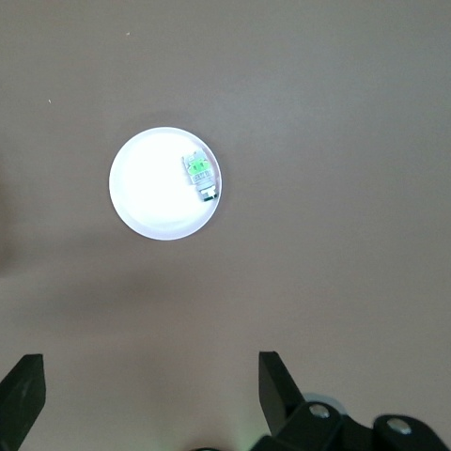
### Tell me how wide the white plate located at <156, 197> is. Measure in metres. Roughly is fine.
0.18

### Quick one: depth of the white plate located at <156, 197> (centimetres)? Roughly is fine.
61

